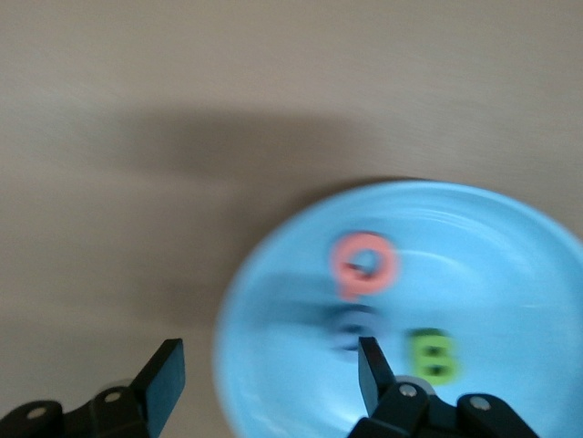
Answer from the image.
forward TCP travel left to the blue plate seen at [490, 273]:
2 centimeters
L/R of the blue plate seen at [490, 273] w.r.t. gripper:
right
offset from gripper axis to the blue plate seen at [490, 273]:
right by 11 centimeters / up by 3 centimeters
